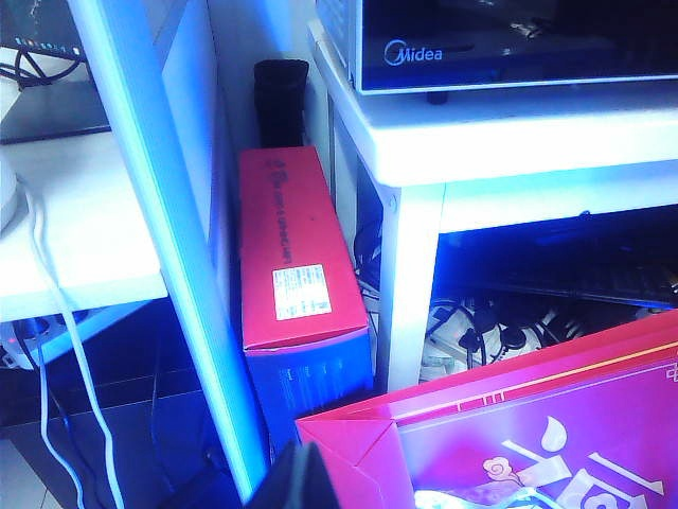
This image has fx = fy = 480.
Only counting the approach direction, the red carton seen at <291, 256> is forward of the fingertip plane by 35.5 cm.
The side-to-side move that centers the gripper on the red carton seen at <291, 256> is 5.1 cm left.
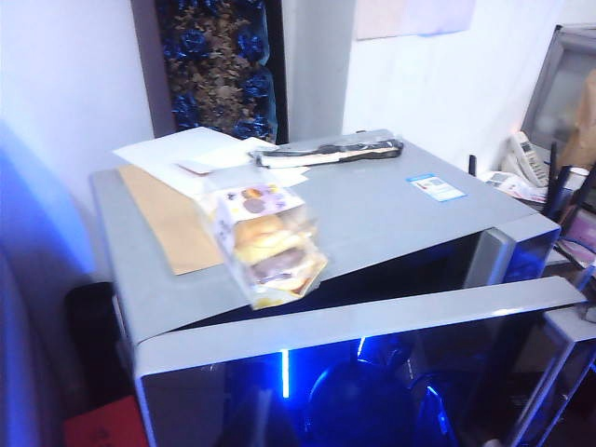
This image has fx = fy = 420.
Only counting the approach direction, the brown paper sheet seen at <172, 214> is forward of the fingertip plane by 31.8 cm.
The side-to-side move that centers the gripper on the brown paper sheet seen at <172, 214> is 13.0 cm left.
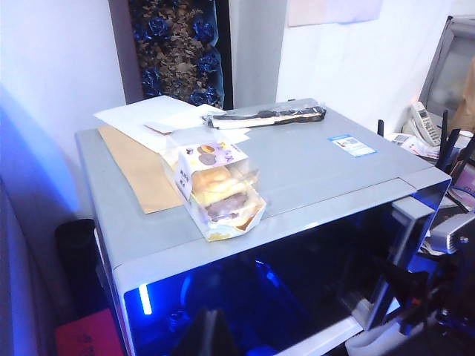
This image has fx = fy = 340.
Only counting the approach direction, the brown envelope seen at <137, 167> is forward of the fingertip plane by 31.6 cm.
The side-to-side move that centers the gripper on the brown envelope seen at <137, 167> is 12.9 cm left.
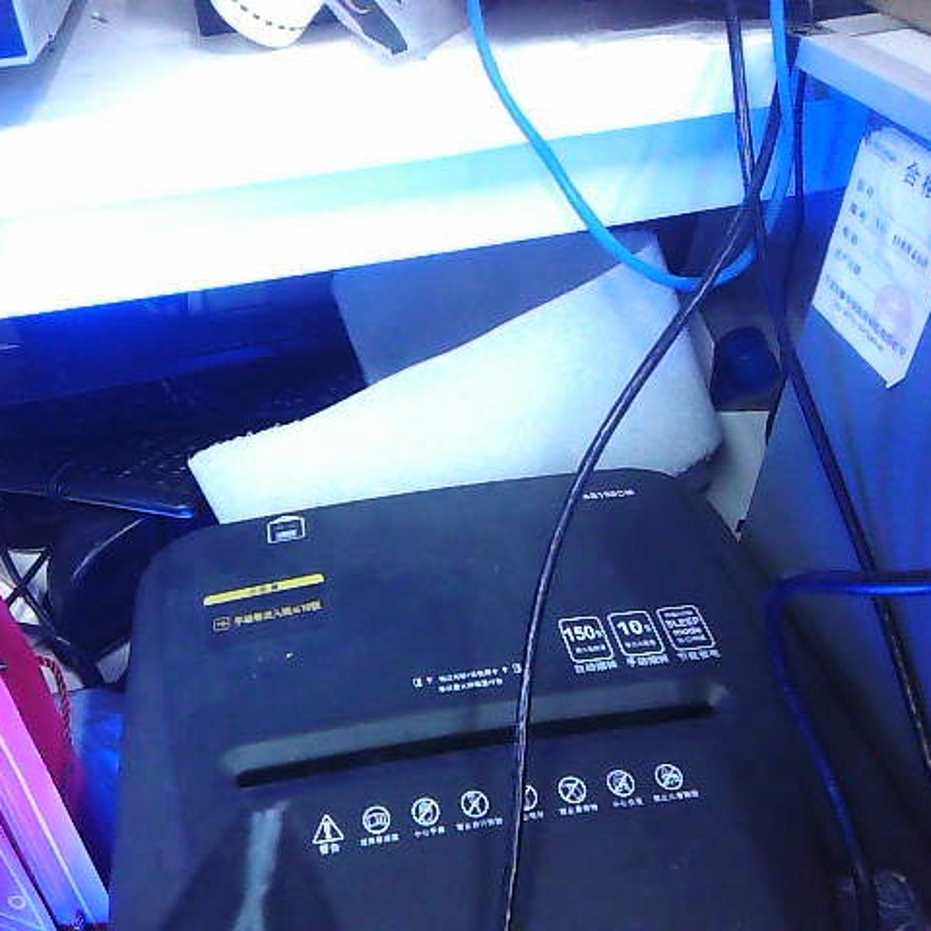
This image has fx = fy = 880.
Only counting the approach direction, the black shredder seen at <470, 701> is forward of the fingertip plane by 24.6 cm.
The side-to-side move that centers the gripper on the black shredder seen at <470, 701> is 6.5 cm right.
